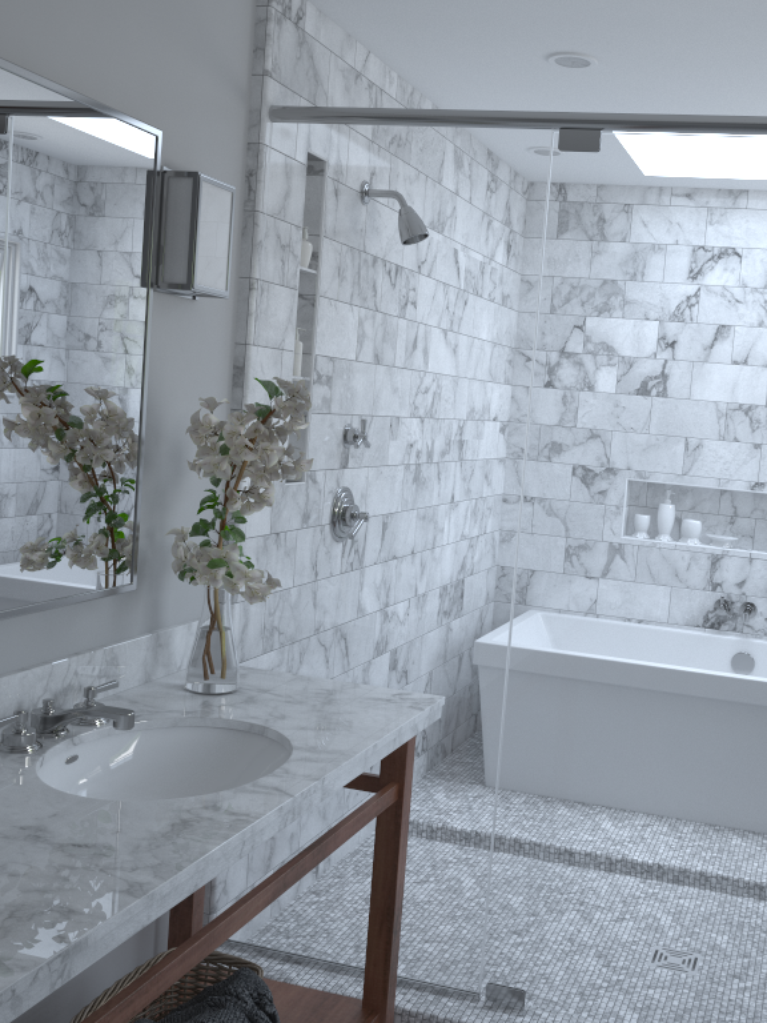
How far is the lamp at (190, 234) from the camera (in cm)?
261.5
